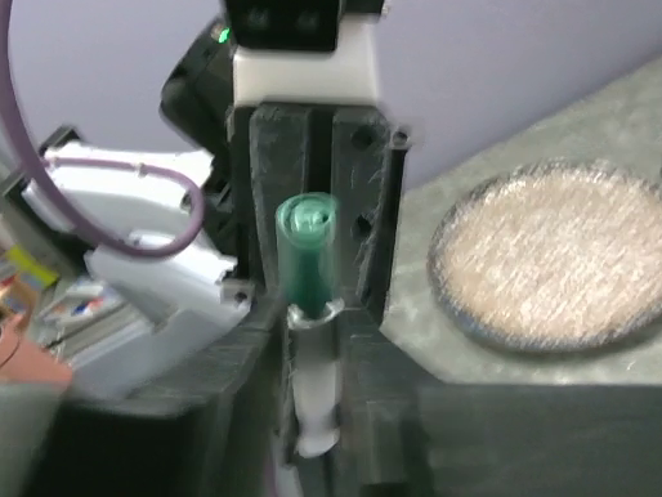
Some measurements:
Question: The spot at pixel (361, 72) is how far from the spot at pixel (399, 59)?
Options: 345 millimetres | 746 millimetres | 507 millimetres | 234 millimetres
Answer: 507 millimetres

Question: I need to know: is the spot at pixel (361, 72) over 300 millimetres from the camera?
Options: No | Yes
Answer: No

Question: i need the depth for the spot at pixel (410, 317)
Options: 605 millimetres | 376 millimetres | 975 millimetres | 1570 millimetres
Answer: 605 millimetres

